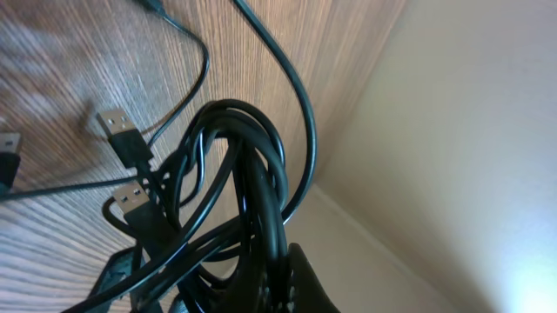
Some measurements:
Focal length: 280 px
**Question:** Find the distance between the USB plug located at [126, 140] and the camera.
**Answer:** Its depth is about 14.7 centimeters.

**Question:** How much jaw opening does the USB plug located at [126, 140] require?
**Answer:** The USB plug located at [126, 140]: about 1.6 centimeters.

